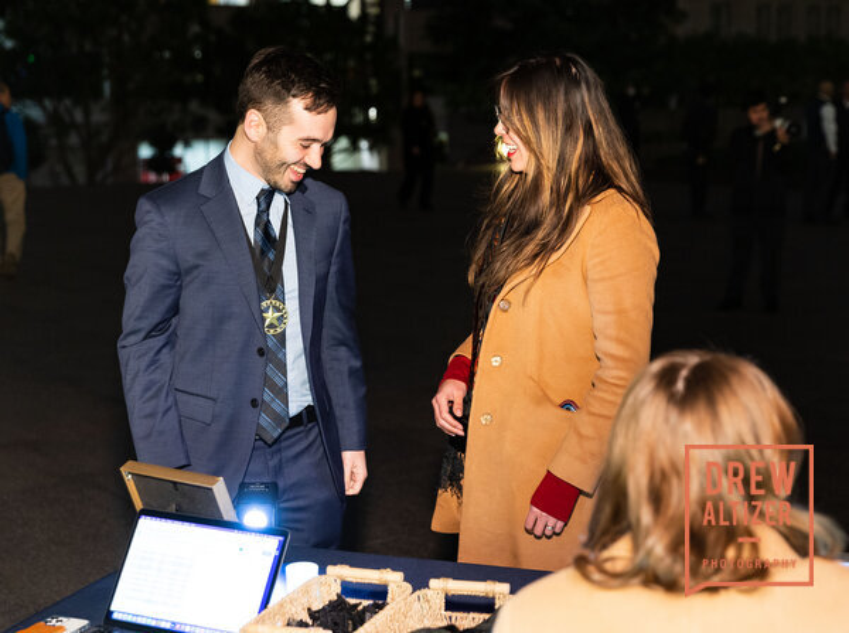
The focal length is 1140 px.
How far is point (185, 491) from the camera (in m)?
2.557
